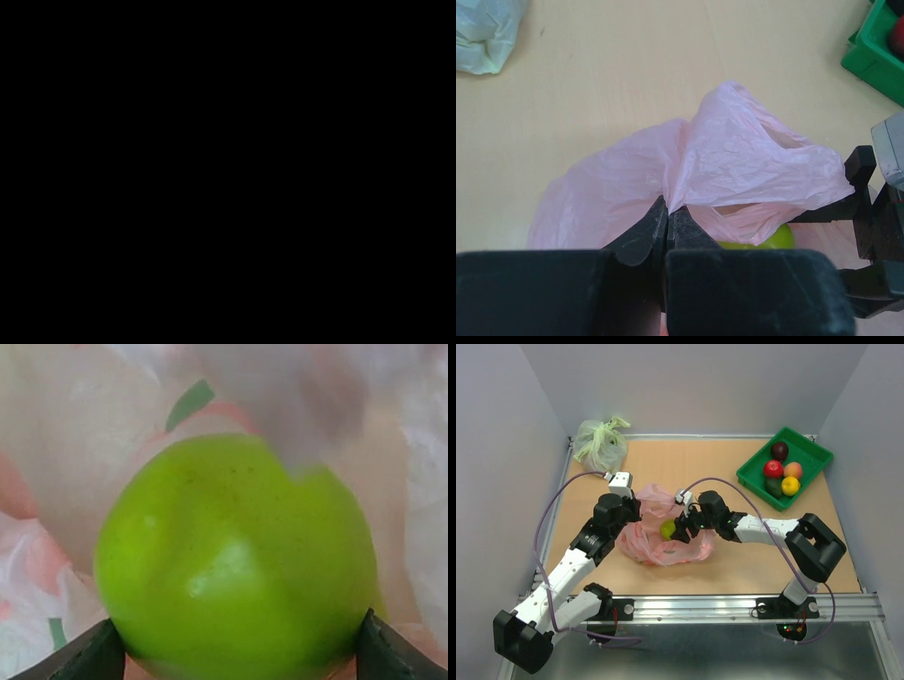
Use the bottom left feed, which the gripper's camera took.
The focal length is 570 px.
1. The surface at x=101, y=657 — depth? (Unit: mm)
approx. 125 mm
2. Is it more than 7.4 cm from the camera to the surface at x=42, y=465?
yep
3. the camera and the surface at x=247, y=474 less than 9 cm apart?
nope
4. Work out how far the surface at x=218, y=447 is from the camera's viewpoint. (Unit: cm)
approx. 13.1 cm
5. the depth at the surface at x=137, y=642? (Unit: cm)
approx. 12.7 cm
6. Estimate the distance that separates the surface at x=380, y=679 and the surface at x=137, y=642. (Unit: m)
approx. 0.054 m
